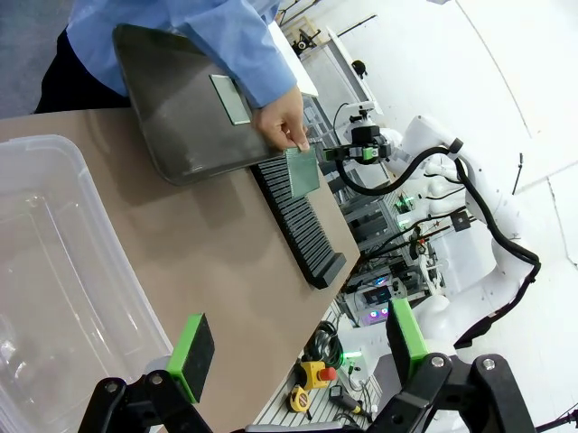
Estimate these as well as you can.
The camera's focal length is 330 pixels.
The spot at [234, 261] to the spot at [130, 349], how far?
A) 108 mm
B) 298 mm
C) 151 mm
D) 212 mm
B
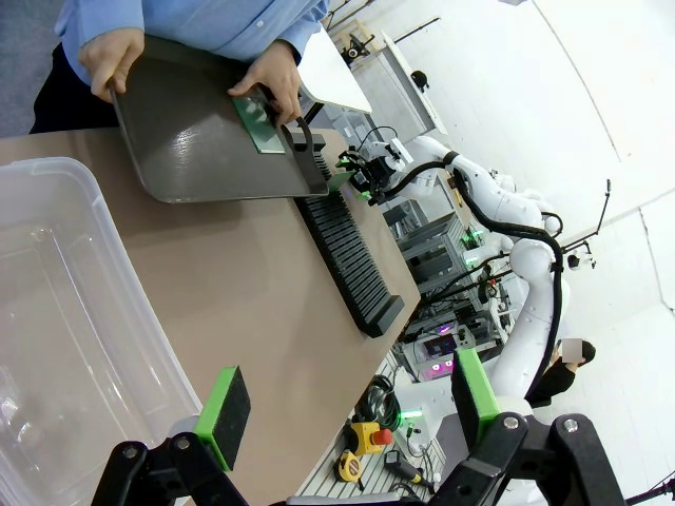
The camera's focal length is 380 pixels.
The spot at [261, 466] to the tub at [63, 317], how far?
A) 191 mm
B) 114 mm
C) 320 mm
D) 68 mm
C
